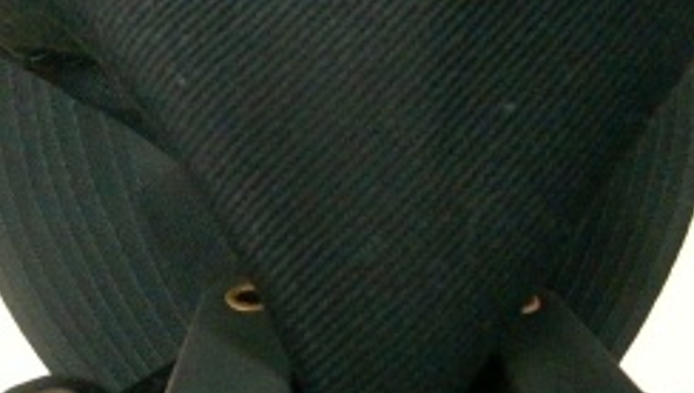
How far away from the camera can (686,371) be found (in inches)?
16.35

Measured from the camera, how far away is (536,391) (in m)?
0.068

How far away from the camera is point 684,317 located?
42.0 cm

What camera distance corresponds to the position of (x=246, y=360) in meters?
0.071

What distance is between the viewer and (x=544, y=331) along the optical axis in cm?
7.9

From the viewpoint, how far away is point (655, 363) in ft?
1.357
